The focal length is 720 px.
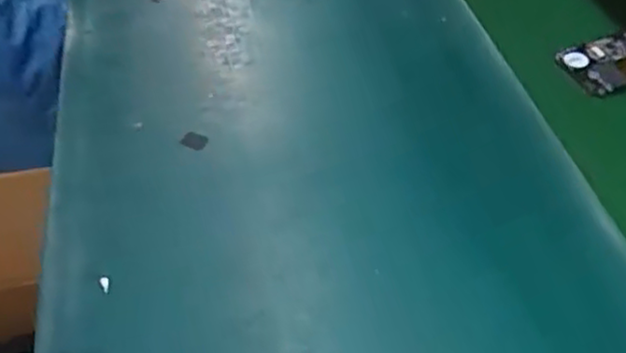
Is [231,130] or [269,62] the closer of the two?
[231,130]

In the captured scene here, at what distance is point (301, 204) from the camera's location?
49.2 cm

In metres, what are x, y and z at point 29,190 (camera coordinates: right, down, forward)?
(-0.400, 0.020, 1.046)

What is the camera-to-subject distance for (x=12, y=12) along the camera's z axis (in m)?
0.990

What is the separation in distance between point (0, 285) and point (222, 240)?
0.754 meters

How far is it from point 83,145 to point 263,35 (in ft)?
0.612

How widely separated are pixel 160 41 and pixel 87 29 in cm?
6.4

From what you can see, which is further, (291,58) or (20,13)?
(20,13)

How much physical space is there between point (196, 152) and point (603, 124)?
0.316 metres

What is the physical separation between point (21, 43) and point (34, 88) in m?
0.074

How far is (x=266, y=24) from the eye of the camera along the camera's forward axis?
65.4 cm

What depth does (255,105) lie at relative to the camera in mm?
572

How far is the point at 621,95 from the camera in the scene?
55.7 cm

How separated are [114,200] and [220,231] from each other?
0.082 metres

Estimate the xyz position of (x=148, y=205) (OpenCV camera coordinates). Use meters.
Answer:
(-0.113, 0.020, 0.502)

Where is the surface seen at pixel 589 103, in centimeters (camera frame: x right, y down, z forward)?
(22.2, -5.9, 56.2)

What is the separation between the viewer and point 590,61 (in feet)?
1.936

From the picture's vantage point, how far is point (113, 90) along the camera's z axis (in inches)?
23.98

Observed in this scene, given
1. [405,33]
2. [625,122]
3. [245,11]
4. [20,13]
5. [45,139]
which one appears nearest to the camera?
[625,122]

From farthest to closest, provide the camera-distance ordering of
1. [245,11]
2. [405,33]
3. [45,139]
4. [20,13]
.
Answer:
[45,139]
[20,13]
[245,11]
[405,33]

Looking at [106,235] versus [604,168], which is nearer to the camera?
[106,235]

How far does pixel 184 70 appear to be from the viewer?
1.999 feet

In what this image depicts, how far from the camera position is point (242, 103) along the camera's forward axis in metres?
0.575
